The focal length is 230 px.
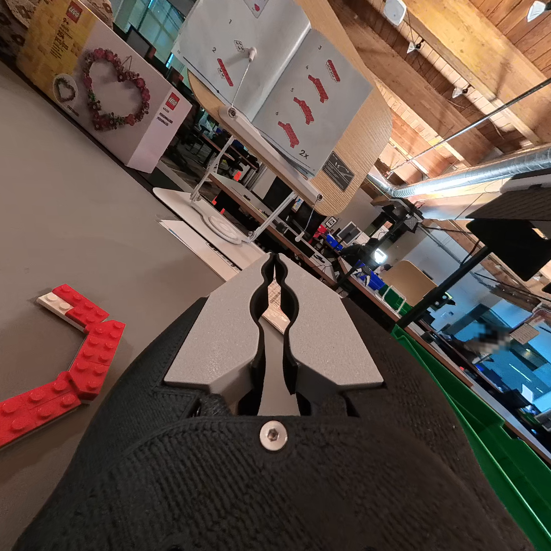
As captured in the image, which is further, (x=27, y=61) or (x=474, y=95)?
(x=474, y=95)

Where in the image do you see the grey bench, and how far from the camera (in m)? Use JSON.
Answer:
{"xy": [74, 214], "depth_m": 0.211}

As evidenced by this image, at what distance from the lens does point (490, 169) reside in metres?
2.859

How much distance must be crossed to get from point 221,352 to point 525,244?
0.614m

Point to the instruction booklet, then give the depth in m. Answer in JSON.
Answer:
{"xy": [286, 83], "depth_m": 0.342}

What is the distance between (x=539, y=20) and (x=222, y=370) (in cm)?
387.3

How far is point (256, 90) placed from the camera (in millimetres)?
335

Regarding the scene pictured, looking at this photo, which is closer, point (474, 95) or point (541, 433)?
point (474, 95)

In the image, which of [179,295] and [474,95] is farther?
[474,95]

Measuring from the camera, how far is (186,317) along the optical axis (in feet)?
0.285

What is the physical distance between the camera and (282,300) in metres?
0.110

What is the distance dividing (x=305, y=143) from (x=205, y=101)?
0.153 metres

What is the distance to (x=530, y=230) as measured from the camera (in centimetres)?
41.2

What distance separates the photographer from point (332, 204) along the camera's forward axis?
45.3 centimetres

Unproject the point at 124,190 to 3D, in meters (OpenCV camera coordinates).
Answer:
(-0.203, -0.114, 0.311)

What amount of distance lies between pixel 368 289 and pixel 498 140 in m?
3.817

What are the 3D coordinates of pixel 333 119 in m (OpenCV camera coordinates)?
(0.091, -0.243, 0.361)

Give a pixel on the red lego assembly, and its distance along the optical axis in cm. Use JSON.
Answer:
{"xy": [80, 354], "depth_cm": 12.2}

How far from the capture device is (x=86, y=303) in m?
0.145

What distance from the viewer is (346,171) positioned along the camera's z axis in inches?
17.52
